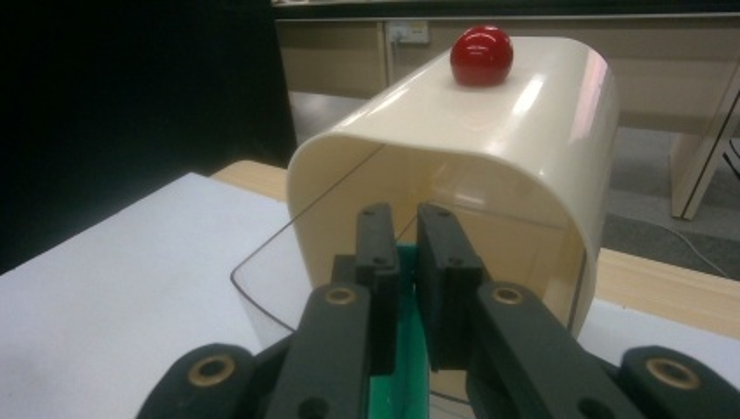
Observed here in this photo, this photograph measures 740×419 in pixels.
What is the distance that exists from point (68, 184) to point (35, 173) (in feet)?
0.207

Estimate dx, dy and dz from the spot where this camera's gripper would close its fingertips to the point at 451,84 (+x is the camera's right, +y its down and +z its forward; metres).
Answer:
(0.027, -0.061, 0.053)

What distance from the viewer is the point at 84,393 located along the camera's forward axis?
0.302 meters

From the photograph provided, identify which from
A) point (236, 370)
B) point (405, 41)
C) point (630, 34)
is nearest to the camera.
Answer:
point (236, 370)

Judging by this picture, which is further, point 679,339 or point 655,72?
point 655,72

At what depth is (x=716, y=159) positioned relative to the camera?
1.259 metres

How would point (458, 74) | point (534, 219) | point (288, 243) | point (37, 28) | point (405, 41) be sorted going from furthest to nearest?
1. point (405, 41)
2. point (37, 28)
3. point (534, 219)
4. point (288, 243)
5. point (458, 74)

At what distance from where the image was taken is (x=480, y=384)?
2.75 inches

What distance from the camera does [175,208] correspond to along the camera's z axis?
51.7 cm

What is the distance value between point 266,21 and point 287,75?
2.194 feet

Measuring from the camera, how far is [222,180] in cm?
60.2

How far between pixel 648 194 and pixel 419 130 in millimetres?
1776

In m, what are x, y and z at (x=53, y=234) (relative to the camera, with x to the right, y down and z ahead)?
(-0.682, 0.055, 0.812)

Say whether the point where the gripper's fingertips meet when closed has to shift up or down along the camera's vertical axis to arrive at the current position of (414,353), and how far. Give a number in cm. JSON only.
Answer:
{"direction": "down", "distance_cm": 2.9}

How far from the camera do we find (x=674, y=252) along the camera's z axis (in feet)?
4.087

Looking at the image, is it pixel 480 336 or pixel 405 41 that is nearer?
pixel 480 336

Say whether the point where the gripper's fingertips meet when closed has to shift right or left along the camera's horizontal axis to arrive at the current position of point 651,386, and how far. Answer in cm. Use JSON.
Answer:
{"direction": "right", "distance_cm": 3.0}

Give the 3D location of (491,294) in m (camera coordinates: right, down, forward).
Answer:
(0.023, 0.016, 0.070)

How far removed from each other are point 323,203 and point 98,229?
44.4 cm

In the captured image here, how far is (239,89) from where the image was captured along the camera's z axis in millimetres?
1230

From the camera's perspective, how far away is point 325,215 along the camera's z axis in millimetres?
200

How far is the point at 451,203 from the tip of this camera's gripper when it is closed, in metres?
0.197

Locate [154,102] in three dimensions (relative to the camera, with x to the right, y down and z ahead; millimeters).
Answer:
(-555, -278, 975)

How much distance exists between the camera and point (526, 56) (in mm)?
189

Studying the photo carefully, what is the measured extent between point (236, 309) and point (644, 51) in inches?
56.48

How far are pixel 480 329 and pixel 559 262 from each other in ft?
0.614

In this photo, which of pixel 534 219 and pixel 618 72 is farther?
pixel 618 72
